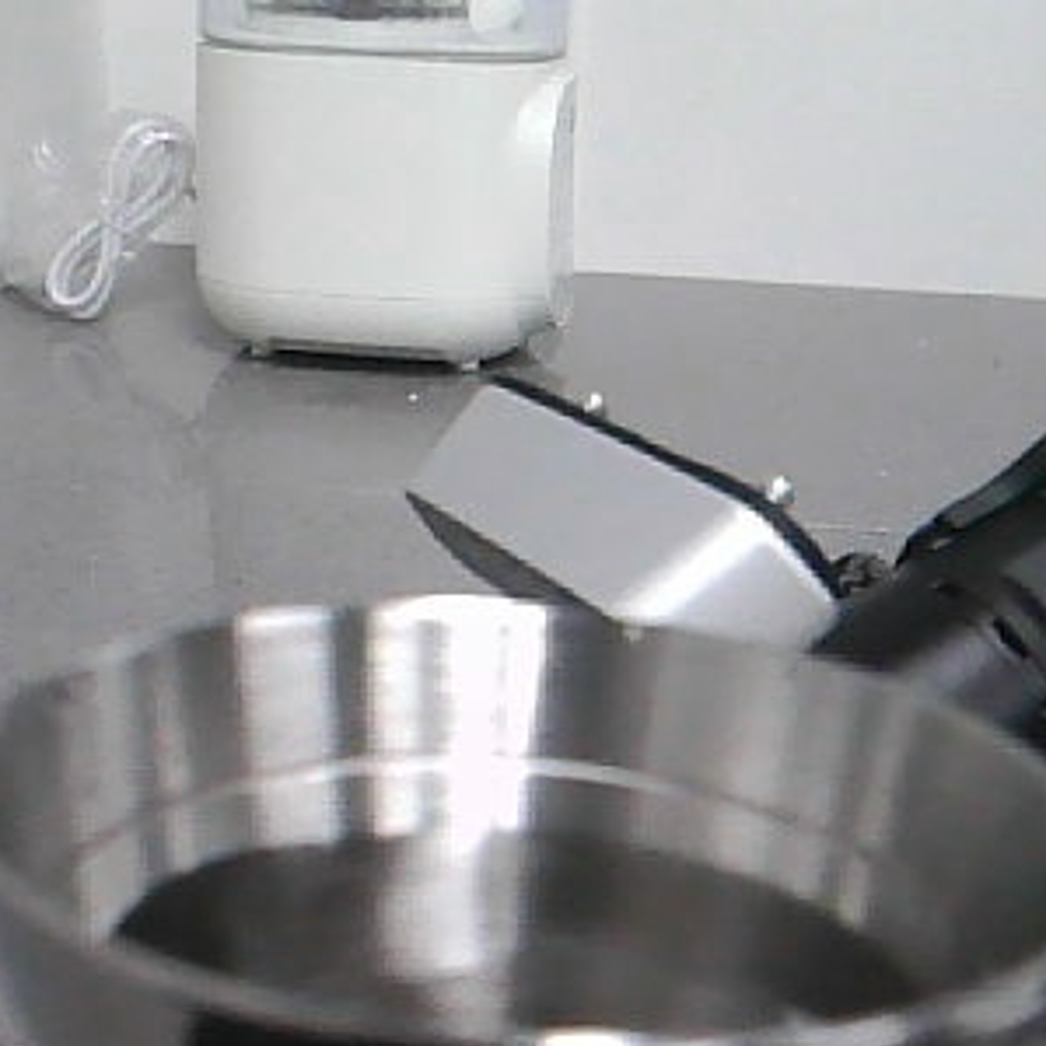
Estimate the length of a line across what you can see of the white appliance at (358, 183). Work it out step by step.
Real span ≈ 20.1 cm
Endpoints: (197, 183), (571, 183)
Span in the image = 571 − 197 = 374 px
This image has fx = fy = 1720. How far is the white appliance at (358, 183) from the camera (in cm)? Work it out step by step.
Distance = focal length × real span ÷ span in the image = 1720 × 20.1 ÷ 374 = 92.4 cm
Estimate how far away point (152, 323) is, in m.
1.014
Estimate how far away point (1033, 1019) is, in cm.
9.2
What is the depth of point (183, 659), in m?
0.111
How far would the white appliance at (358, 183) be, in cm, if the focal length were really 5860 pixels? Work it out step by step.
Distance = focal length × real span ÷ span in the image = 5860 × 20.1 ÷ 374 = 314.9 cm
